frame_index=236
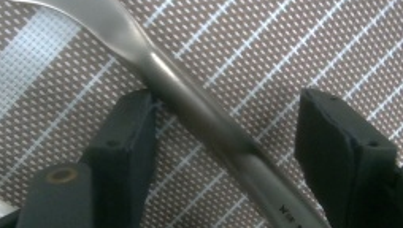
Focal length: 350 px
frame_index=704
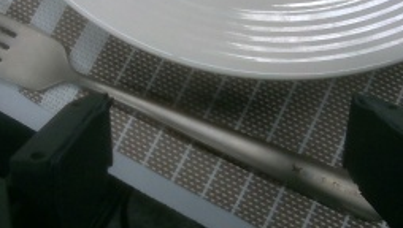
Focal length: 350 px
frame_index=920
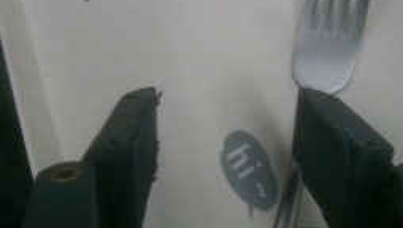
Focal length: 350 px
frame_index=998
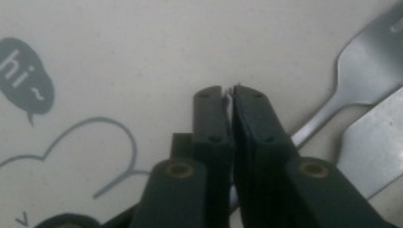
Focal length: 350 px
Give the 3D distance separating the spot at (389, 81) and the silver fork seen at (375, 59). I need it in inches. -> 0.3 in.
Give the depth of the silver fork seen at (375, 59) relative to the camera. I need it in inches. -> 4.5 in.
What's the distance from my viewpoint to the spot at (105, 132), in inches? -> 4.8 in.
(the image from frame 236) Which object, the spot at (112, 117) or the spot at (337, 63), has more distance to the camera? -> The spot at (337, 63).
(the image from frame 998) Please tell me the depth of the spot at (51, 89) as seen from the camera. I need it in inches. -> 4.9 in.
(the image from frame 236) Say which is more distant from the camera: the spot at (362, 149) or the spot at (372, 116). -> The spot at (372, 116).
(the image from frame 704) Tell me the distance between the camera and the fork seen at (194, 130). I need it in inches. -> 5.2 in.
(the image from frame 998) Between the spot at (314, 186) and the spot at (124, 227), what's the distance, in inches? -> 1.4 in.
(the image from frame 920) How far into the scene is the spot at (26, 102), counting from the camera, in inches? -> 6.3 in.
